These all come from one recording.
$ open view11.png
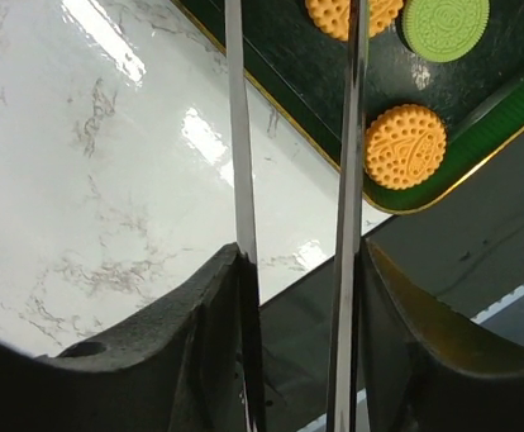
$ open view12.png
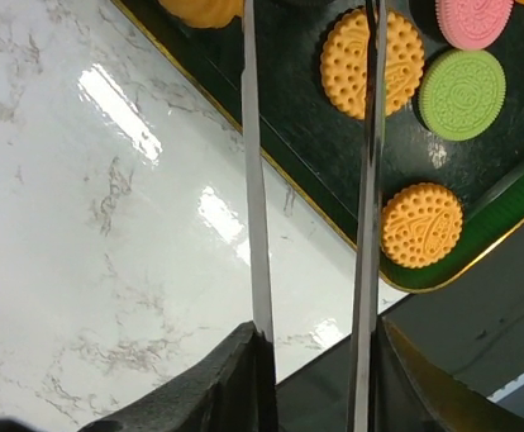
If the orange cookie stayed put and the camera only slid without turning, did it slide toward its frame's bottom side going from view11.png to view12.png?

no

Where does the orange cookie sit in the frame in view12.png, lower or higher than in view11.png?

lower

